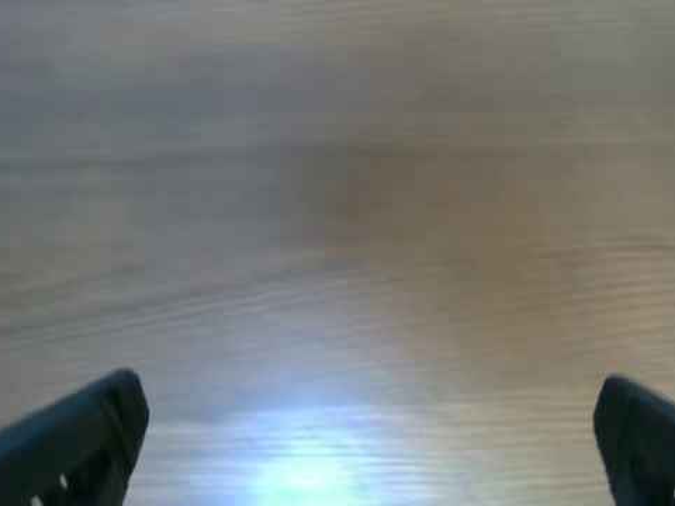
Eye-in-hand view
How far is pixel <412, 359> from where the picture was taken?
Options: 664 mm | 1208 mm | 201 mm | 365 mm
365 mm
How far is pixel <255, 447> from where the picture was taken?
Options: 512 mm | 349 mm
349 mm
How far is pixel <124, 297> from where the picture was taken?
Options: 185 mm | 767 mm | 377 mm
377 mm
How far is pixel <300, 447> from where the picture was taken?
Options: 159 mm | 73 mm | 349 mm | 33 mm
349 mm
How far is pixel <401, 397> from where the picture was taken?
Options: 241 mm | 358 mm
358 mm
